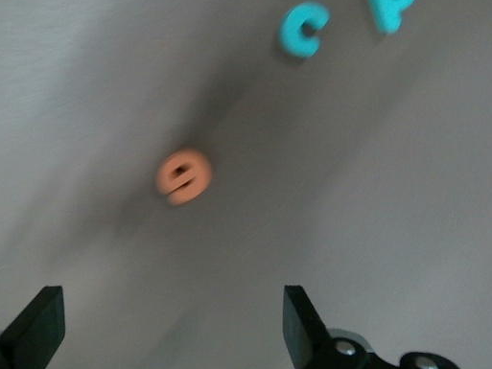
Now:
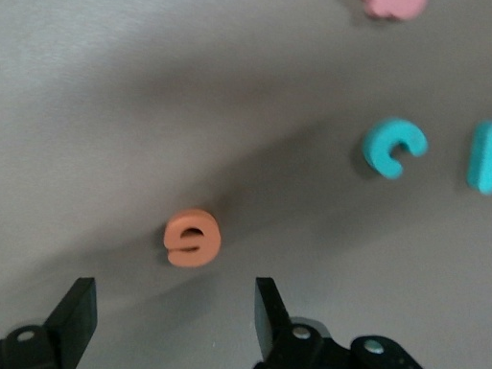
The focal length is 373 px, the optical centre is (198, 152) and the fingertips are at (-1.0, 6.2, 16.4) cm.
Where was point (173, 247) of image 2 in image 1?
[168, 190]
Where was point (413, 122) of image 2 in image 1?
[310, 1]
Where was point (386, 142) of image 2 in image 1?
[296, 28]
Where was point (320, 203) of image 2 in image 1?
[272, 103]
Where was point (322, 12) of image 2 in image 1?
out of view
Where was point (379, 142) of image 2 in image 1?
[291, 32]
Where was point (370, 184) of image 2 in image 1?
[301, 68]
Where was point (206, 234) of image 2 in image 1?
[195, 165]
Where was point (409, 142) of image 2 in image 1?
[313, 18]
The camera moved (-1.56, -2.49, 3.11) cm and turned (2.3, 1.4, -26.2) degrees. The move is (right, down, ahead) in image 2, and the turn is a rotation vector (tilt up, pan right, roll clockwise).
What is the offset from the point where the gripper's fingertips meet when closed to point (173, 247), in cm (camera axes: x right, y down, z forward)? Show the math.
Match in image 1: (168, 190)
Lens distortion: small
Corrected for the turn = (168, 190) rotated by (-2.3, -1.4, 26.2) degrees = (142, 185)
Disparity in y = 185 - 247 = -62 px
Pixels from centre = 185 - 152 = 33 px
Depth = (focal length × move down - pixels from centre × move ahead) / disparity = (373 × (-2.49) - 33 × 3.11) / (-62) = (-928.77 - 102.63) / (-62) = -1031.4 / (-62) = 16.6 cm
Right of the camera = (x - centre x) × depth / focal length = (173 - 198) × 16.6 / 373 = -1.1 cm
Down from the camera = (y - centre y) × depth / focal length = (247 - 152) × 16.6 / 373 = 4.2 cm
From the fingertips = (right, down, depth) - fingertips = (-1.1, 4.2, 16.6) - (-1.0, 6.2, 16.4) = (-0.1, -2.0, 0.2) cm
Between the fingers? no
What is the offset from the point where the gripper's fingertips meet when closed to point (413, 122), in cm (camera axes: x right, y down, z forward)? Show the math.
Match in image 1: (310, 1)
Lens distortion: small
Corrected for the turn = (310, 1) rotated by (-2.3, -1.4, 26.2) degrees = (350, 80)
Disparity in x = 350 - 413 = -63 px
Pixels from centre = 350 - 198 = 152 px
Depth = (focal length × move right - pixels from centre × move ahead) / disparity = (373 × (-1.56) - 152 × 3.11) / (-63) = (-581.88 - 472.72) / (-63) = -1054.6 / (-63) = 16.7 cm
Right of the camera = (x - centre x) × depth / focal length = (413 - 198) × 16.7 / 373 = 9.6 cm
Down from the camera = (y - centre y) × depth / focal length = (122 - 152) × 16.7 / 373 = -1.3 cm
From the fingertips = (right, down, depth) - fingertips = (9.6, -1.3, 16.7) - (-1.0, 6.2, 16.4) = (10.6, -7.5, 0.3) cm
Between the fingers? no
